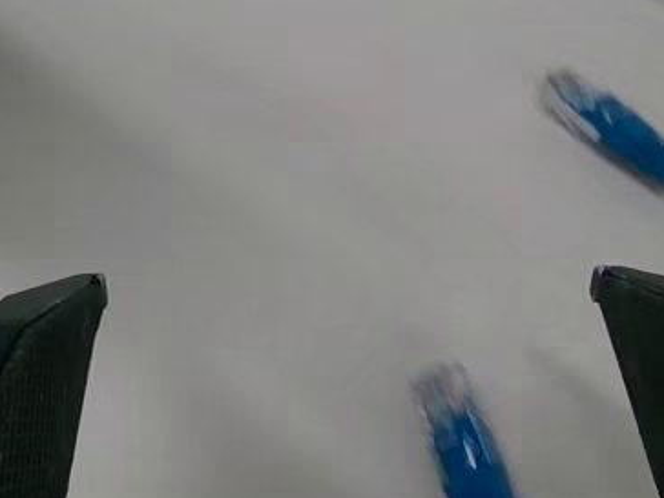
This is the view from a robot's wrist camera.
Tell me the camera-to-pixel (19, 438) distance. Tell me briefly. The distance from the camera to pixel (19, 438) is 2.8 inches.
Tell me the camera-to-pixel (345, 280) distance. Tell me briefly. The distance from the camera to pixel (345, 280) is 6.8 inches.
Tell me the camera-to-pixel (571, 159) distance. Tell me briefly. The distance from the camera to pixel (571, 159) is 7.5 inches.
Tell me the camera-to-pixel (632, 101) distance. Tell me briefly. The distance from the camera to pixel (632, 101) is 7.9 inches.
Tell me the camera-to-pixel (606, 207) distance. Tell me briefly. The distance from the camera to pixel (606, 207) is 7.2 inches.
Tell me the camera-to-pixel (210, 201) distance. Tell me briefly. The distance from the camera to pixel (210, 201) is 7.3 inches.
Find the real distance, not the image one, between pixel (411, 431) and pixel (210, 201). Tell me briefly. The segment joining pixel (411, 431) and pixel (210, 201) has a length of 3.0 inches.
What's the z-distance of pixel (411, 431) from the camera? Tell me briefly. The z-distance from the camera to pixel (411, 431) is 6.0 inches.
